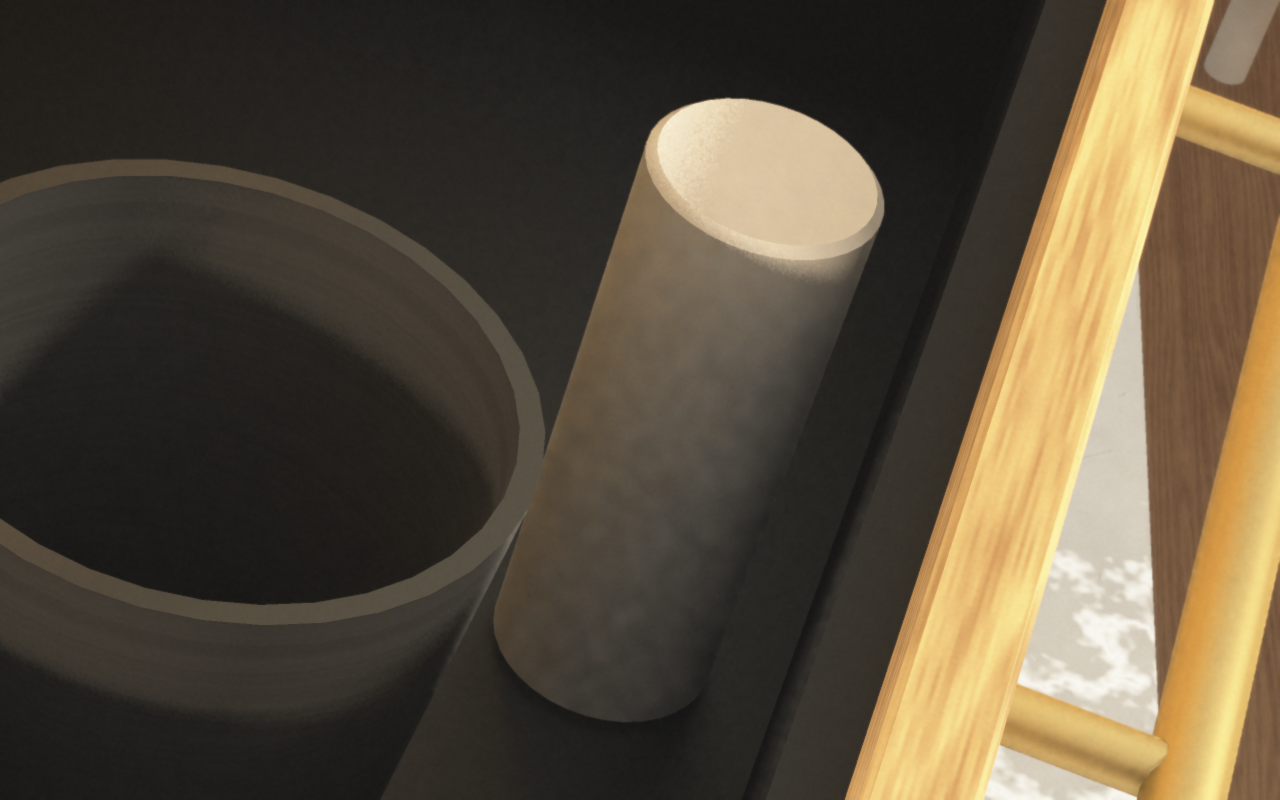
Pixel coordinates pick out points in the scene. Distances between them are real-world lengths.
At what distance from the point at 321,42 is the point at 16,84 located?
0.06 meters

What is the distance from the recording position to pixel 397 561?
1.633ft

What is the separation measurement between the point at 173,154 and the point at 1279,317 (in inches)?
7.09

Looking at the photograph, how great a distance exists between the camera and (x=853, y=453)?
63.7cm

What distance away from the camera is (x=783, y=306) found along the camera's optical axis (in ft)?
1.73

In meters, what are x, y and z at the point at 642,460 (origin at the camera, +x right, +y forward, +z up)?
(0.000, 0.547, -0.008)

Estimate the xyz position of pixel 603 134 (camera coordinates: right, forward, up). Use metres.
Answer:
(-0.006, 0.682, 0.044)

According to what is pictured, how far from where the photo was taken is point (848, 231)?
1.734ft

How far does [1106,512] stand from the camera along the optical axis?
107.4cm

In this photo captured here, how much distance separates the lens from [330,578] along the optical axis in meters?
0.51

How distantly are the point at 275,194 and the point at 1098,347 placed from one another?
0.10 meters

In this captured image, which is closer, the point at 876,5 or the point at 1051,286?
the point at 1051,286

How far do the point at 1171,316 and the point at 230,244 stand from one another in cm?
195.8

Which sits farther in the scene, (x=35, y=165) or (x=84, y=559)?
(x=35, y=165)

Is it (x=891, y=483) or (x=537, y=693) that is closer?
(x=891, y=483)

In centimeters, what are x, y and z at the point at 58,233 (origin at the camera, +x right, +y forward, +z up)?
(-6.9, 48.4, 2.0)

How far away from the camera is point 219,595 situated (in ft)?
1.71

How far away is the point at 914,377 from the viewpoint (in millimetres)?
497

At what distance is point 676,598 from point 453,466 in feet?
0.28

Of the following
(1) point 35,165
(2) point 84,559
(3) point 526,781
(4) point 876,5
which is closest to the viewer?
(2) point 84,559

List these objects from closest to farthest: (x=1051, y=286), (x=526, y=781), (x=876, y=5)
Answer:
(x=1051, y=286) → (x=526, y=781) → (x=876, y=5)

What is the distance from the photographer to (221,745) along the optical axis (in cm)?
44.9

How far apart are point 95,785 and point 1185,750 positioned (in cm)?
13.9
